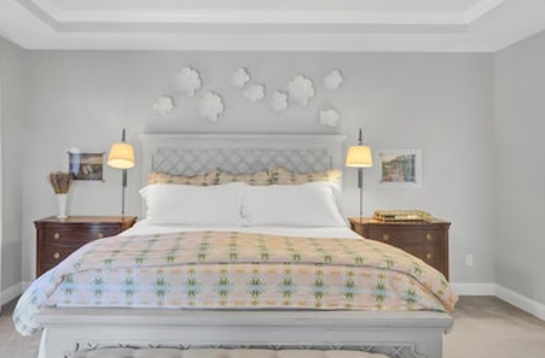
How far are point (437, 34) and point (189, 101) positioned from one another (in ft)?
8.52

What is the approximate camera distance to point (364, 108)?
4.87 m

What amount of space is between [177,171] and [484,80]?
352 cm

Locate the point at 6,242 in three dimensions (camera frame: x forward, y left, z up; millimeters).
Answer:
(4334, 2736, -649)

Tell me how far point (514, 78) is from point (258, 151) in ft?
8.93

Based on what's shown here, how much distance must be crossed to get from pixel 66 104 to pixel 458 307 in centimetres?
460

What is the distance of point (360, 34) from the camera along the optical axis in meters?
4.30

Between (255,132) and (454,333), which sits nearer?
(454,333)

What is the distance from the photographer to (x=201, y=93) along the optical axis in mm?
4706

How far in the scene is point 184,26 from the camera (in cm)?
415

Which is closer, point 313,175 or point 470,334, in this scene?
point 470,334

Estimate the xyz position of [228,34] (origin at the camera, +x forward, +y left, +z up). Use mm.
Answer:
(4188, 434, 1398)

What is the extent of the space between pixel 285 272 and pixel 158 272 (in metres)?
0.69

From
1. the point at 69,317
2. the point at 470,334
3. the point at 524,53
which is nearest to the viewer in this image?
the point at 69,317

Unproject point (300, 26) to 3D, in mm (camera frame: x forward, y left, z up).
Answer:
(4233, -266, 1481)

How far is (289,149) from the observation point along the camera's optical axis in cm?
473

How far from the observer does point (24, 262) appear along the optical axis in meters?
4.62

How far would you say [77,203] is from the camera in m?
4.66

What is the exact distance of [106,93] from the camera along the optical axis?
4.66m

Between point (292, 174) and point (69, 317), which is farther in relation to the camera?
point (292, 174)

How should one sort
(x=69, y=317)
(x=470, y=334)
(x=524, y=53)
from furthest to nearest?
(x=524, y=53), (x=470, y=334), (x=69, y=317)

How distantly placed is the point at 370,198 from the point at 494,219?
1.39 meters

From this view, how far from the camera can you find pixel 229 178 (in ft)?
14.7
